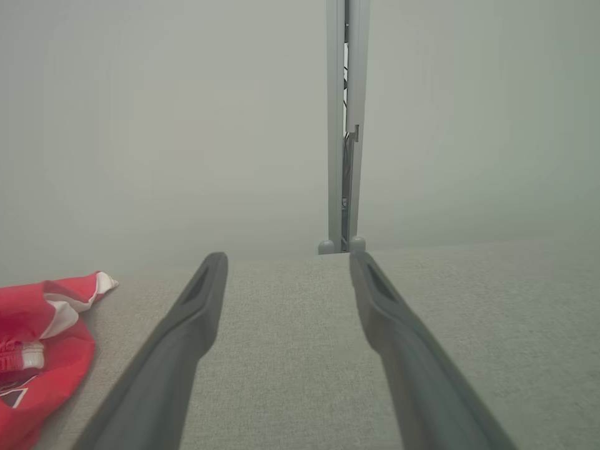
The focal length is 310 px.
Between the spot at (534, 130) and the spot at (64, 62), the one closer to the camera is the spot at (64, 62).
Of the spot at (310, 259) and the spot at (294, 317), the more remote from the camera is the spot at (310, 259).
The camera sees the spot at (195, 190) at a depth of 26.4 inches.
